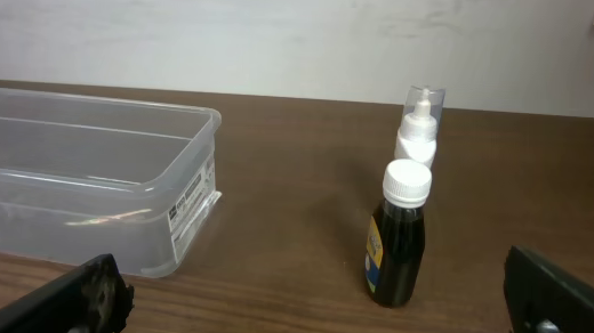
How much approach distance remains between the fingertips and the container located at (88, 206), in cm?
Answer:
14.5 cm
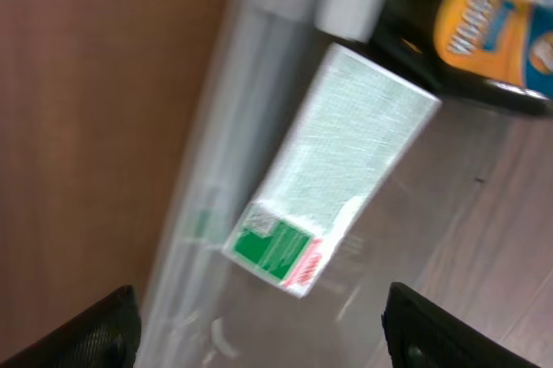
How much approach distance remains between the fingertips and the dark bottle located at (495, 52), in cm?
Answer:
6.7 cm
